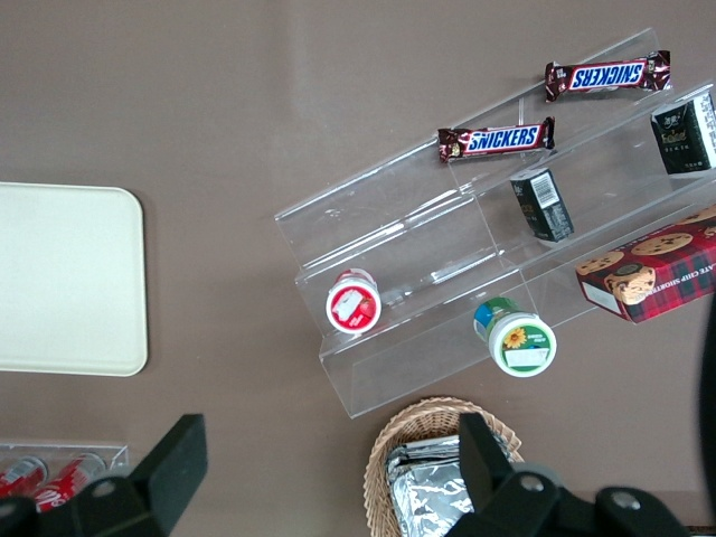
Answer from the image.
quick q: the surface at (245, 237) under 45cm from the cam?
Nope

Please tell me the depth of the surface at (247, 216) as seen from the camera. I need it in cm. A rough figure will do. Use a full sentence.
The estimated depth of the surface at (247, 216) from the camera is 56cm.

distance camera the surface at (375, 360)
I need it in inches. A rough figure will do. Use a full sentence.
The depth of the surface at (375, 360) is 22in.

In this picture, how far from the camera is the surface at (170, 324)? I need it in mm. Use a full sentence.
From the viewpoint of this photo, the surface at (170, 324) is 592mm away.

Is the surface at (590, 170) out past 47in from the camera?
Nope

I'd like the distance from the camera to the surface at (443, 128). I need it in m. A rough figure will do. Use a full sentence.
Relative to the camera, the surface at (443, 128) sits at a depth of 0.54m.

